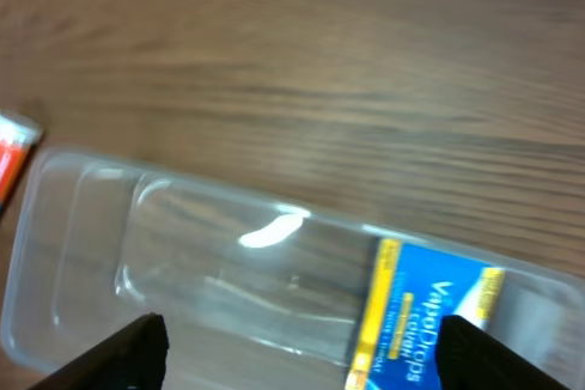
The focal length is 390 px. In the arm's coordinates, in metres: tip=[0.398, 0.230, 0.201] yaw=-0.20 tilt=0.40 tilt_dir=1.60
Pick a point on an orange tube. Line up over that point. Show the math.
Orange tube: pixel (16, 134)
Where the gripper would land: (322, 229)
Offset right in the image ~ -0.240 m
Offset up in the image ~ 0.072 m
Image right, in the arm's axes = (cos(yaw), sin(yaw)) = (cos(-0.20), sin(-0.20)) = (0.980, -0.199)
Image up, in the arm's axes = (-sin(yaw), cos(yaw)) = (0.199, 0.980)
Move = offset right * image right + offset up * image up = -0.240 * (0.980, -0.199) + 0.072 * (0.199, 0.980) = (-0.221, 0.118) m
Target = tip + move = (0.398, 0.230) + (-0.221, 0.118) = (0.177, 0.348) m
Length of the move = sqrt((-0.221)**2 + 0.118**2) = 0.251 m
Already lined up (within 0.02 m)? 0.251 >= 0.02, so no
